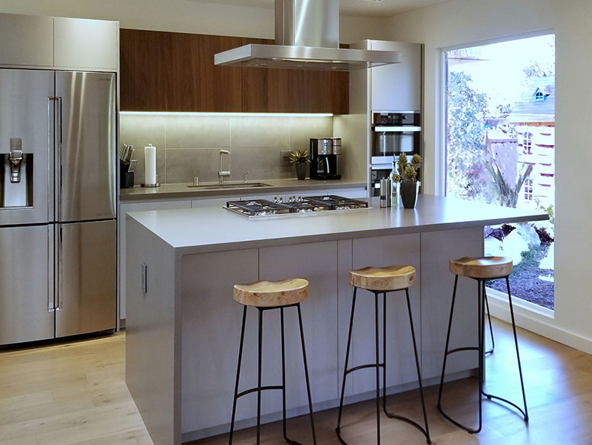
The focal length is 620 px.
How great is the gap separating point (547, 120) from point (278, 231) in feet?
8.64

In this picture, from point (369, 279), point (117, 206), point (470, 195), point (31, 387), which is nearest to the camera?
point (369, 279)

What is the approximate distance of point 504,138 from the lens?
5111 mm

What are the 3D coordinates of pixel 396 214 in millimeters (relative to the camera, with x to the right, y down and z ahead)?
(590, -47, 3663)

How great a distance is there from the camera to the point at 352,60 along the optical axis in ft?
12.4

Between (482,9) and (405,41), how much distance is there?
1092 millimetres

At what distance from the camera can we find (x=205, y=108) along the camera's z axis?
5337mm

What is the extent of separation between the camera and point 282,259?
320 centimetres

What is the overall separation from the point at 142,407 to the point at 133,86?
276 centimetres

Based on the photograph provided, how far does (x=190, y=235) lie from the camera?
293 cm

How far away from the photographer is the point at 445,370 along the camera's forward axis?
12.3ft

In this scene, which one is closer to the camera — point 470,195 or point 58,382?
point 58,382

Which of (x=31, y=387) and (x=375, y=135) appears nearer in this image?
(x=31, y=387)

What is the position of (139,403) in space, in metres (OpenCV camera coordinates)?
(-0.85, 0.98, 3.41)

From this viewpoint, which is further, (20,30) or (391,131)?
(391,131)

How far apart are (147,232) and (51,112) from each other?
1726mm

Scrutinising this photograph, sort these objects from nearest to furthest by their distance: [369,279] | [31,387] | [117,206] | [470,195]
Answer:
[369,279]
[31,387]
[117,206]
[470,195]

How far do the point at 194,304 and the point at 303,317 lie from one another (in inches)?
23.7

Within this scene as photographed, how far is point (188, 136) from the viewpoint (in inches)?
221

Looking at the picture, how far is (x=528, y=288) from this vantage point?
493 cm

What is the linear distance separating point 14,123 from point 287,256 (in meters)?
2.32

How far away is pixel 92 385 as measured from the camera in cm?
377

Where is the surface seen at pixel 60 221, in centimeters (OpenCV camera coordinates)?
(-168, -1, 449)
